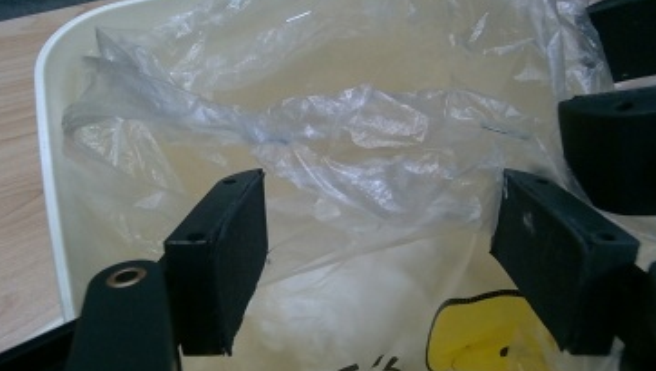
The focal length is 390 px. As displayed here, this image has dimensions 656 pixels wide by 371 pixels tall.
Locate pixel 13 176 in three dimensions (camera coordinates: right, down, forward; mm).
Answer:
(-197, -6, 252)

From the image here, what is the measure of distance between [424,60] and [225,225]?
125 mm

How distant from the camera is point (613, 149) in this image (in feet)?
0.219

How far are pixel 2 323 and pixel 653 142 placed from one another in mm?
278

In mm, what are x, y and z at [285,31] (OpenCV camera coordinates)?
(-17, -61, 154)

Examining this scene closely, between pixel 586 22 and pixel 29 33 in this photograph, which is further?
pixel 29 33

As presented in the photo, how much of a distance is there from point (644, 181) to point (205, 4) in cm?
13.0

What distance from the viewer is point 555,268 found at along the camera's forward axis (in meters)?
0.072

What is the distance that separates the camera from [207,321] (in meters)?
0.071

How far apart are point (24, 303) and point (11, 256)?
0.101 feet

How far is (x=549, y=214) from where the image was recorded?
72mm

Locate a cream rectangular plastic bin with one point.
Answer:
(48,140)

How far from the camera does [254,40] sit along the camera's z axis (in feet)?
0.487

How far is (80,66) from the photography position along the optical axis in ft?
0.346

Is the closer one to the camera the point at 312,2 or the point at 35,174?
the point at 312,2

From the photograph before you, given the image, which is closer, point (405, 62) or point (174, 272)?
point (174, 272)

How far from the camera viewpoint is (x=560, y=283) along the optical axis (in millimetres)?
70

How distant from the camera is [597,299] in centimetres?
6.3
